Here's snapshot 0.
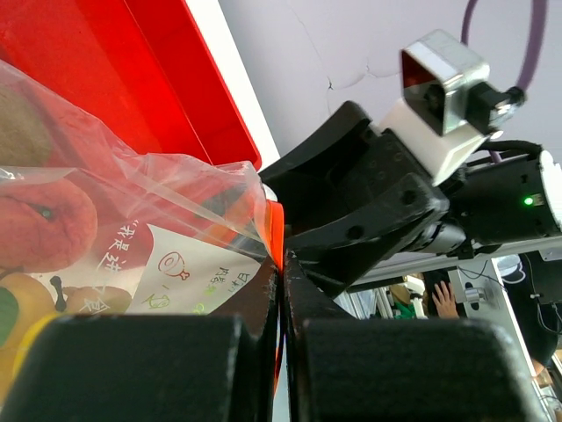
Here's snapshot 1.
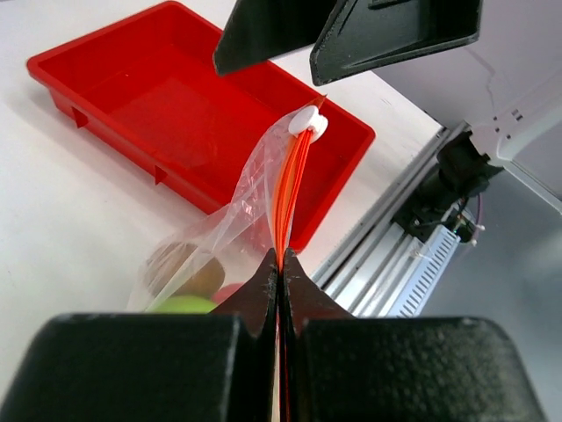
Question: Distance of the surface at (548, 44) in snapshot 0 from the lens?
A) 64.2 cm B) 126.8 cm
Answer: A)

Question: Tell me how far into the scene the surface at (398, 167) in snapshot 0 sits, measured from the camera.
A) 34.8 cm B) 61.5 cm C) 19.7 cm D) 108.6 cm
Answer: C)

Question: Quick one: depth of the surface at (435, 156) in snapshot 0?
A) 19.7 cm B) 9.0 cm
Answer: A)

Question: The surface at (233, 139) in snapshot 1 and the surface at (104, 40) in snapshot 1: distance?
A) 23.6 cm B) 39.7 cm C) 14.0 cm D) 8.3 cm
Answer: A)

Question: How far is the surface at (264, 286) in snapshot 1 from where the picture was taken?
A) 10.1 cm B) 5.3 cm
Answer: A)

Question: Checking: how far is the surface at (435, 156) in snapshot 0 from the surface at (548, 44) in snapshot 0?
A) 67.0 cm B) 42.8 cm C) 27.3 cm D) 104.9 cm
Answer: A)

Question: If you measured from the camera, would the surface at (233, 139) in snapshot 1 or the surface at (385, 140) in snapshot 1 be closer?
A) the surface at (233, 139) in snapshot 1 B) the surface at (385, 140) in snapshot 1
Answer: A)

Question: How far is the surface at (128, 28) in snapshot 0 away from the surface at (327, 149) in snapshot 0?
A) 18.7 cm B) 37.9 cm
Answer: B)

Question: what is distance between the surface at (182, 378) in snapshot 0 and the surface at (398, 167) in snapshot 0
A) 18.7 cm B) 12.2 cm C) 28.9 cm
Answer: A)

